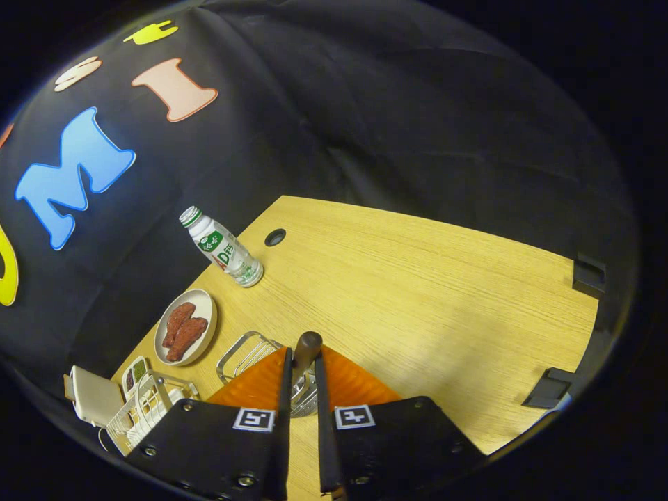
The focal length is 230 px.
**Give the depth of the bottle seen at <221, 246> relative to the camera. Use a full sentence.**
The bottle seen at <221, 246> appears at a camera distance of 340 mm.

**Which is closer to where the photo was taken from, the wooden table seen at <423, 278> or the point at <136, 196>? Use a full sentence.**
Comparing the wooden table seen at <423, 278> with the point at <136, 196>, the nearer to the camera is the wooden table seen at <423, 278>.

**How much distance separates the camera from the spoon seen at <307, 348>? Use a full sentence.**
Relative to the camera, the spoon seen at <307, 348> sits at a depth of 109 mm.

